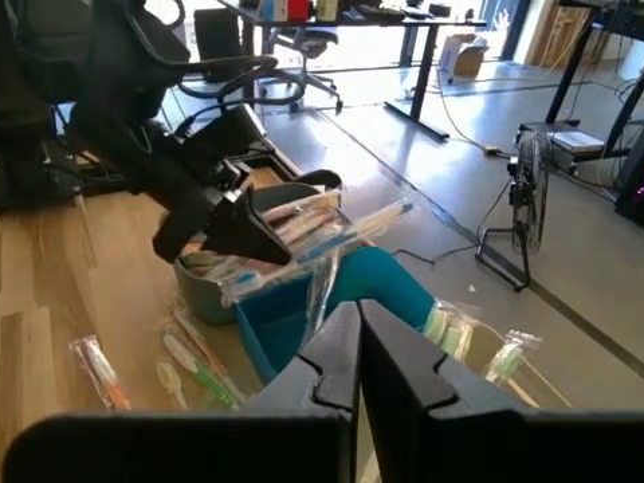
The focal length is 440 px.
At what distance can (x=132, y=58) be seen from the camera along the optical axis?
287 mm

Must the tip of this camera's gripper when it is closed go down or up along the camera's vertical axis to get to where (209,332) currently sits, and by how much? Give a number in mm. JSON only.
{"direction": "down", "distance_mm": 77}

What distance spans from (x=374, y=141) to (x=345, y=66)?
1.387m

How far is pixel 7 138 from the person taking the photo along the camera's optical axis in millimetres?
563

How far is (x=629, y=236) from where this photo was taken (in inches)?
91.06

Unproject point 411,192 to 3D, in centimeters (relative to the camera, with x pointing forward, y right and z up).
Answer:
(246.0, 50.4, 27.6)

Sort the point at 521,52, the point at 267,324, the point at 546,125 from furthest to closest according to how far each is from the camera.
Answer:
the point at 521,52
the point at 546,125
the point at 267,324

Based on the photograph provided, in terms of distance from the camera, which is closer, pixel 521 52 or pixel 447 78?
pixel 447 78

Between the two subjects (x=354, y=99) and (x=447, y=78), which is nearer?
(x=354, y=99)

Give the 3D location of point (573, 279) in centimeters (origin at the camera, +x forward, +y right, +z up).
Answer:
(197.1, 114.8, -17.5)

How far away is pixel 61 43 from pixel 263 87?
3323mm

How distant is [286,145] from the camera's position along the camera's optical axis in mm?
2798

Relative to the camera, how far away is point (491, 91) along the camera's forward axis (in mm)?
4096

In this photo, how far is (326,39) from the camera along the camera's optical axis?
121.91 inches

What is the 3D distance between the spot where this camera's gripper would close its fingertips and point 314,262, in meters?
0.360

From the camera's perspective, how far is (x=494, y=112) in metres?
3.641

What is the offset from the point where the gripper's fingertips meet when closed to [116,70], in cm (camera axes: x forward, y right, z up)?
(17.9, -14.8, 13.2)

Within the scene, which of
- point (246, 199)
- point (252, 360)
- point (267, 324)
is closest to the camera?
point (246, 199)

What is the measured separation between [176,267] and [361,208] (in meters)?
1.891

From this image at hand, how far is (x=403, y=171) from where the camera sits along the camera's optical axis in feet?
8.734

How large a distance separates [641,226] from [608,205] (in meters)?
0.215

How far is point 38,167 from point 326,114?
112.21 inches

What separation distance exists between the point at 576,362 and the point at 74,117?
1.769 meters

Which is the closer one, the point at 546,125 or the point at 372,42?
the point at 546,125

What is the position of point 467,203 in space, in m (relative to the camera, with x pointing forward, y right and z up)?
(2.421, 0.811, 0.213)

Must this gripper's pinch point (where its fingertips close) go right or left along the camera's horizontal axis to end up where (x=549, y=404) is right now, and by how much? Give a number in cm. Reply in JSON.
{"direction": "right", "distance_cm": 17.0}

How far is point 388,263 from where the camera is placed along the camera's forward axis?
49.3 cm
